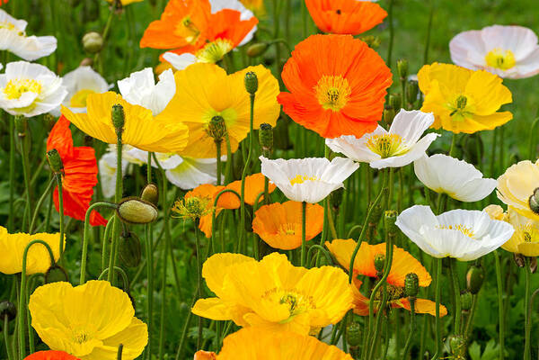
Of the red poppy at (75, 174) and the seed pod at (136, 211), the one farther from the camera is the red poppy.
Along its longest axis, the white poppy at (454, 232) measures 6.5 cm.
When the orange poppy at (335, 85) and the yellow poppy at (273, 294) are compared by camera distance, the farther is the orange poppy.
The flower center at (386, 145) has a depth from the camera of 77.4 cm.
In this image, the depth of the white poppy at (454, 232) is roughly 68.9 cm.
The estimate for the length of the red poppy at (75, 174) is 7.7 cm.
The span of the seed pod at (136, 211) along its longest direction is 2.4 cm.
